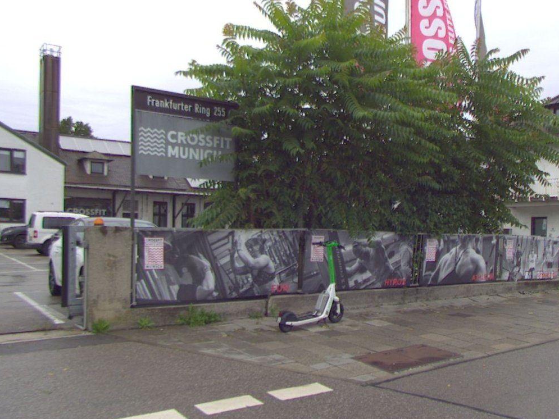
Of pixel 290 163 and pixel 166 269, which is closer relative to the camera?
pixel 166 269

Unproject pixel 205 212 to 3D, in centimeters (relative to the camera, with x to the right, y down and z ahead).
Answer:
(-110, 5, 857)

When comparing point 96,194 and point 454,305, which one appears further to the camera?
point 96,194

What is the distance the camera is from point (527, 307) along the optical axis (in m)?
9.66

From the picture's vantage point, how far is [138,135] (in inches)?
298

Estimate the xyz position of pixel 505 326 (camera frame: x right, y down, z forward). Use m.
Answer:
(3.36, 1.66, 7.97)

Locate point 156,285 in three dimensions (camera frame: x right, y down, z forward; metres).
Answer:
(-1.60, 0.96, 7.41)

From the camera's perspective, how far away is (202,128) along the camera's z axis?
315 inches

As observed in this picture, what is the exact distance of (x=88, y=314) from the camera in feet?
22.8

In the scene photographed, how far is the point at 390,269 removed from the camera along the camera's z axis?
9.68 m

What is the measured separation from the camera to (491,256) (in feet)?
37.3

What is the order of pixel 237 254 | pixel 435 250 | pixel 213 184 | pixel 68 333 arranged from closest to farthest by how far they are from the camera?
1. pixel 68 333
2. pixel 237 254
3. pixel 213 184
4. pixel 435 250

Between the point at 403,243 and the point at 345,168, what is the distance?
5.52 ft

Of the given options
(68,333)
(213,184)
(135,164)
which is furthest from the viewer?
(213,184)

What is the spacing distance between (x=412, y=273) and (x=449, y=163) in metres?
2.17

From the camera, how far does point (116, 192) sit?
45847 mm

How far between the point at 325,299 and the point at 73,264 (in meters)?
3.31

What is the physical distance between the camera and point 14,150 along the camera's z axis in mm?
33517

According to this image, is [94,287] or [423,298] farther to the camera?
[423,298]

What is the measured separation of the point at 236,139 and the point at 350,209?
221 cm

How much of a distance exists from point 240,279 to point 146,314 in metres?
1.41

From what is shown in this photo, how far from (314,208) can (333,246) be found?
113 centimetres

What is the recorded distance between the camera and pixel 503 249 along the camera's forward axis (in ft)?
40.5
